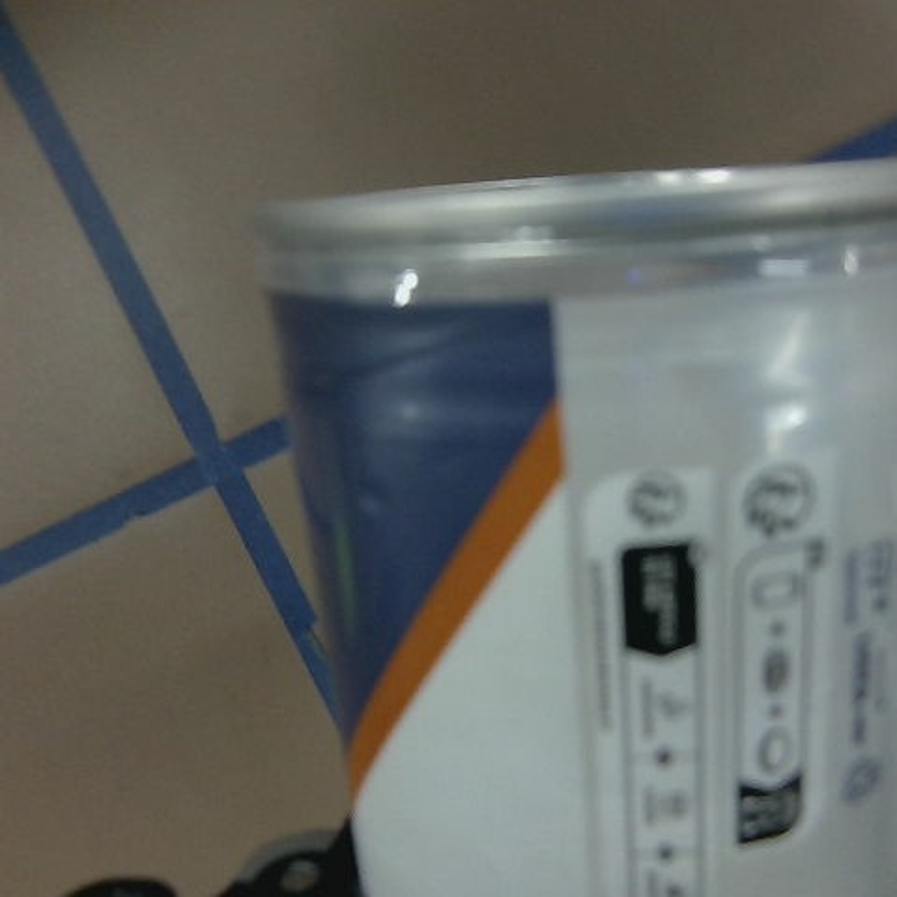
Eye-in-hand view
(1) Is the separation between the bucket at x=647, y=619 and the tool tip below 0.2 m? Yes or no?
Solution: yes
